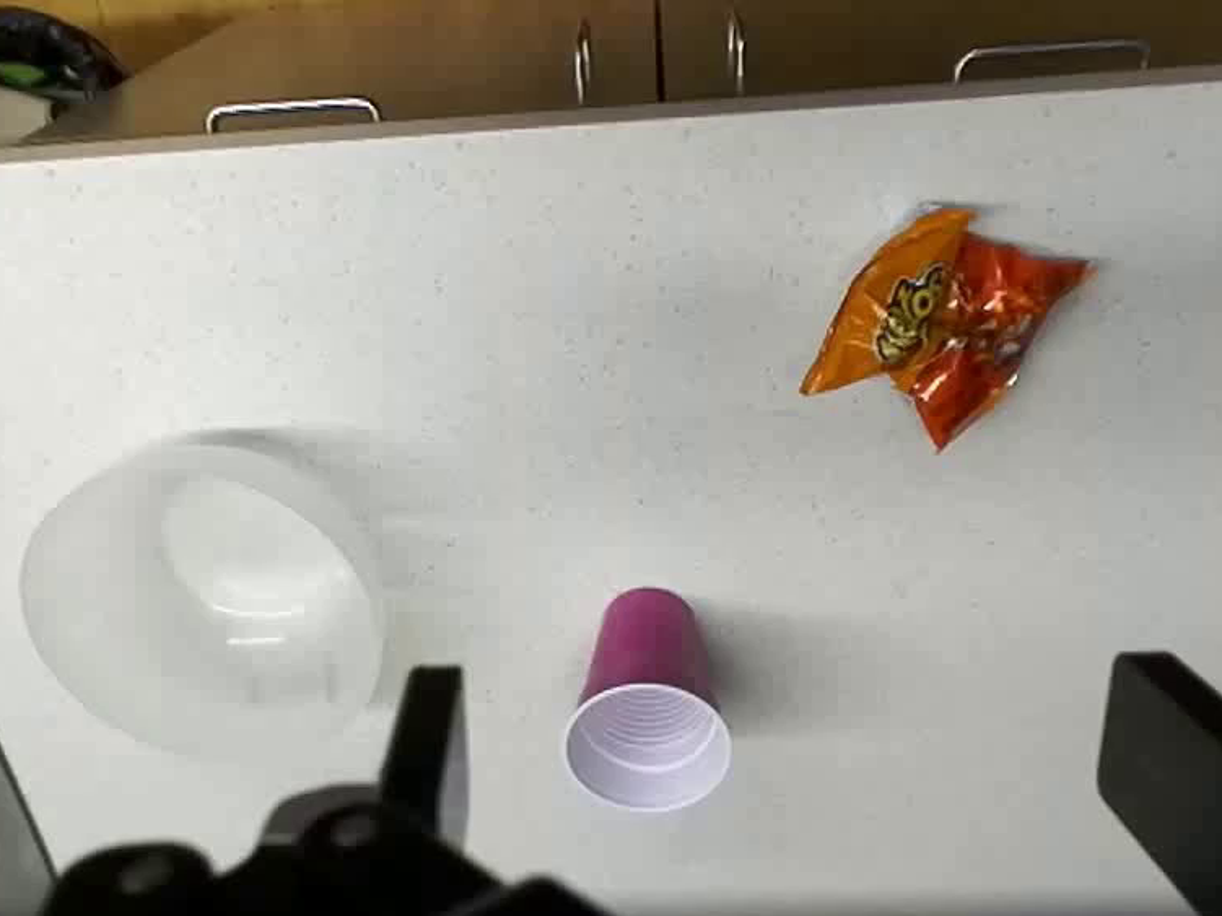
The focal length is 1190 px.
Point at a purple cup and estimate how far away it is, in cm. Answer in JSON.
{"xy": [650, 643], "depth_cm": 67.0}
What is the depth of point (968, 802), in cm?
79.6
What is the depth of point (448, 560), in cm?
72.1
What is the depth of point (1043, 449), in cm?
64.9
